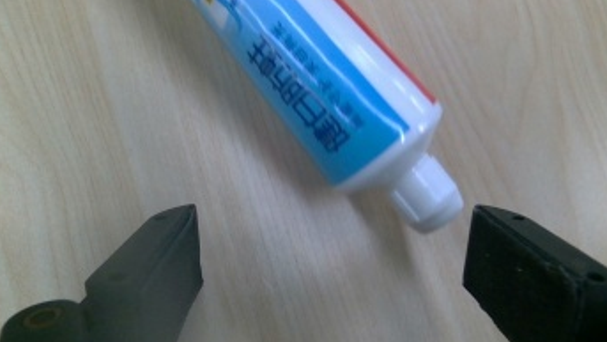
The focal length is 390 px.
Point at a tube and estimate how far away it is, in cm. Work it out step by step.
Pixel: (322, 91)
Endpoints: (291, 128), (391, 52)
Size in the image = √((391 - 291)² + (128 - 52)²) = 126 px
Real size ≈ 3.1 cm
Depth = focal length × real size / size in the image = 390 × 3.1 / 126 = 9.6 cm
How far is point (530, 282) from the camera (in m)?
0.07
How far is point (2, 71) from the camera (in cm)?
11.5
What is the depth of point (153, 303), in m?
0.07
